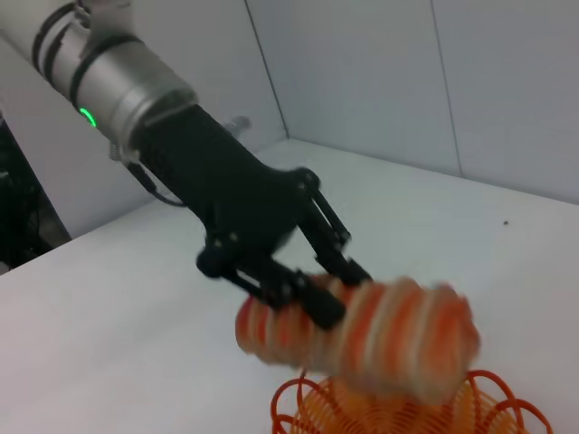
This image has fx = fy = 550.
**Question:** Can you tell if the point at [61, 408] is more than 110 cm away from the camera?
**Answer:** no

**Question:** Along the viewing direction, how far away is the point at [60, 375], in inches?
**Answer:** 22.3

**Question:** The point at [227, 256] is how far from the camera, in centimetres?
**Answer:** 27.6

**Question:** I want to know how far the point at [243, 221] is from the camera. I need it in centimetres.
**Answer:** 28.1

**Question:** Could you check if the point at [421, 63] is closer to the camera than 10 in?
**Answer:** no

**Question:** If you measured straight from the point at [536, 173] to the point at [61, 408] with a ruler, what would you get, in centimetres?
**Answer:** 52.5

